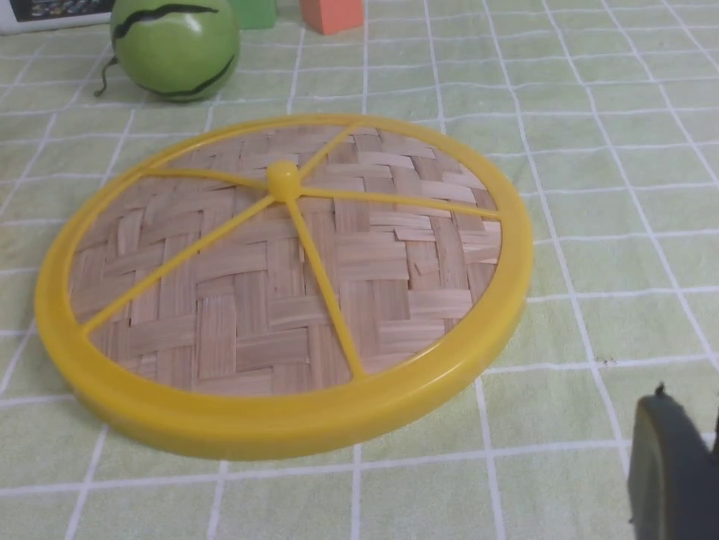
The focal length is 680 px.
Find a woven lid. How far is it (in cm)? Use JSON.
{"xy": [226, 331], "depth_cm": 26.2}
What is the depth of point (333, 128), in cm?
37.5
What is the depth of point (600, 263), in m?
0.318
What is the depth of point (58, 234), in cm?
34.7
